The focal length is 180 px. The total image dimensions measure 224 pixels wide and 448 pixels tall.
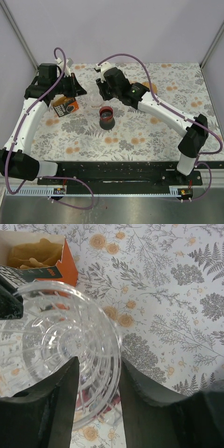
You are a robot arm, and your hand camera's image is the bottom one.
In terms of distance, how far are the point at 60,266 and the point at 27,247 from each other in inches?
3.54

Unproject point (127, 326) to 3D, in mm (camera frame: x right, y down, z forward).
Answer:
(33, -20, 406)

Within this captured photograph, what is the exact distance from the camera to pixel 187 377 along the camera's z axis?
390mm

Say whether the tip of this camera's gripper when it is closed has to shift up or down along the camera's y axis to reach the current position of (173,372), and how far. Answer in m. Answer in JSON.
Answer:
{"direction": "down", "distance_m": 0.056}

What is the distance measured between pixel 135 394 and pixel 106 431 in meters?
0.342

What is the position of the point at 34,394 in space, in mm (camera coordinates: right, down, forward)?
(-32, 24, 72)

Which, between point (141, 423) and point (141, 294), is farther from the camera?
point (141, 294)

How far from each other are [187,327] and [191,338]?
0.081 feet

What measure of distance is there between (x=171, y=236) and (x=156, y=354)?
280mm

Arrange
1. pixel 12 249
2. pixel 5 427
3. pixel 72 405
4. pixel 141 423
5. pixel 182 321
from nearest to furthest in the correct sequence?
pixel 5 427 < pixel 141 423 < pixel 72 405 < pixel 12 249 < pixel 182 321

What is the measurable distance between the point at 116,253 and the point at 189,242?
17.0 cm

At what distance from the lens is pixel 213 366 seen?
15.48 inches

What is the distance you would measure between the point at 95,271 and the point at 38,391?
39.1 cm

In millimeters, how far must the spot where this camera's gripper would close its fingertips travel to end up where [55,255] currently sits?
250

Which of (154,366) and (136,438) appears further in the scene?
(154,366)

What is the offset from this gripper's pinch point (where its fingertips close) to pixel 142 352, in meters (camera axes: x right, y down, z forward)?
(0.077, 0.015, 0.249)

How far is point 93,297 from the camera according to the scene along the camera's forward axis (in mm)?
416

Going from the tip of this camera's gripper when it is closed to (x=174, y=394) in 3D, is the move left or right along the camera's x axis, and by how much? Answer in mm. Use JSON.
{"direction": "right", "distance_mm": 38}

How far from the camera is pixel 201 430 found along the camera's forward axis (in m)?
0.034

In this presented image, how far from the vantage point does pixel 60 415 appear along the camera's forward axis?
3.05 inches

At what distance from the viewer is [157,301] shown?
41.5 centimetres

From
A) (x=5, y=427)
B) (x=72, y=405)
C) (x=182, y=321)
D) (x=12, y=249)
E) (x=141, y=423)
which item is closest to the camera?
(x=5, y=427)

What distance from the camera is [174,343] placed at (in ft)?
1.314

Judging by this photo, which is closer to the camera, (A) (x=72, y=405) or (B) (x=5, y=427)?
(B) (x=5, y=427)

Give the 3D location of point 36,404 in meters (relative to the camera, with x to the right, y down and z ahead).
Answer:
(-0.022, 0.020, 0.052)

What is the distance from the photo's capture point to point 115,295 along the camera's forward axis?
1.367ft

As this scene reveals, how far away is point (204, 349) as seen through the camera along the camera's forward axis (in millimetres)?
398
